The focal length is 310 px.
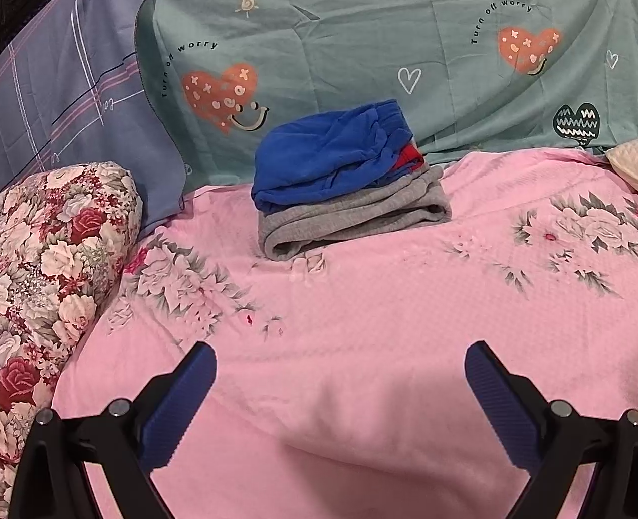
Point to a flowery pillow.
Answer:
(23, 299)

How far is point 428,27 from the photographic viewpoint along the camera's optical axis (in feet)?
1.266

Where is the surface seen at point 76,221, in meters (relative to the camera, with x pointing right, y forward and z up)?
(-0.385, 0.374, 0.058)

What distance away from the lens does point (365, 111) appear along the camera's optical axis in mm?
374

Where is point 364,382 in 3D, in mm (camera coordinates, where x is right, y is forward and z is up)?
(36, 237, -101)

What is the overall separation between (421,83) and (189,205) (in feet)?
1.507

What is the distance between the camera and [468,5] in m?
0.350

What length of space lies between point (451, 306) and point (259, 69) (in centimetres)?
46.5

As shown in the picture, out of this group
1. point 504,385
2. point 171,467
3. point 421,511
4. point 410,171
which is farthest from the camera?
point 410,171

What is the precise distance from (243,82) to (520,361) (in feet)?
1.804

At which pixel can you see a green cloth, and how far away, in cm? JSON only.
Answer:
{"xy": [389, 38], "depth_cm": 40.5}

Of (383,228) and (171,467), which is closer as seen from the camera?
(171,467)

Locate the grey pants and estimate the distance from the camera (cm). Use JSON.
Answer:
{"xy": [354, 223], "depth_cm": 34.0}

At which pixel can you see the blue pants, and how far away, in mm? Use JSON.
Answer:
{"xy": [329, 158], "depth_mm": 347}

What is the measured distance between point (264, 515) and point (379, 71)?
1.915 ft

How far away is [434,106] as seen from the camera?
1.503 feet

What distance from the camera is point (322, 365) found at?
259mm

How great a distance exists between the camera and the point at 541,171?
408 mm

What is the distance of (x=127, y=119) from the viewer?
1.508 feet

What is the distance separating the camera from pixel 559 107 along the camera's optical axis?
438mm

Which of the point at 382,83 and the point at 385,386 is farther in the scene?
the point at 382,83

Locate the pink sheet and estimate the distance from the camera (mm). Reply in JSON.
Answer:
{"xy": [389, 339], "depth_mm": 266}

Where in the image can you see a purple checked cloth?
[53,103]
